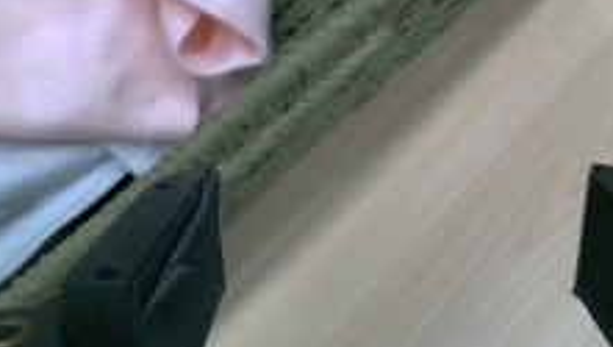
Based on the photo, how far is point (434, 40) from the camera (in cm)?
27.2

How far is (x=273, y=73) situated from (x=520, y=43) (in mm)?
194

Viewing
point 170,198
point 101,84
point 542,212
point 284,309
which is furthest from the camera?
point 542,212

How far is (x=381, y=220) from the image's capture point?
0.253 metres

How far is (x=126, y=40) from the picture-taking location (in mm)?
205

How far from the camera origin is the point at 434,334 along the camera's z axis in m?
0.245

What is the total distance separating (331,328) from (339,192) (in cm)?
5.5

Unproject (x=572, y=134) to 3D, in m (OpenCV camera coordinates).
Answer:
(0.127, -0.019, 0.279)

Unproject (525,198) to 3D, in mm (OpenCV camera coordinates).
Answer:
(99, 11, 267)

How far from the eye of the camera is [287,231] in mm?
245

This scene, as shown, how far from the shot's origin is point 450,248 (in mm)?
255

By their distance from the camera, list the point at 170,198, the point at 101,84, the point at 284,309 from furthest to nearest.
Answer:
the point at 284,309, the point at 101,84, the point at 170,198

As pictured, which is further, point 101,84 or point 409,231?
point 409,231

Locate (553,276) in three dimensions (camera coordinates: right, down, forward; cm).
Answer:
(11.0, 4.5, 26.0)

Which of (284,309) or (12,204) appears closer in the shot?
(12,204)

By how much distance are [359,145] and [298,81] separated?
12.4cm

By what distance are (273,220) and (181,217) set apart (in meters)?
0.161

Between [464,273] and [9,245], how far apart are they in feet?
0.569

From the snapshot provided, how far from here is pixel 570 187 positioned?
0.272 metres

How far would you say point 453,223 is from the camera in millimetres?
258

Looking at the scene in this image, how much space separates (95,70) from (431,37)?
138 mm

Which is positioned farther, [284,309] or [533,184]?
[533,184]

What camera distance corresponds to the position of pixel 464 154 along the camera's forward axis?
26.7 cm
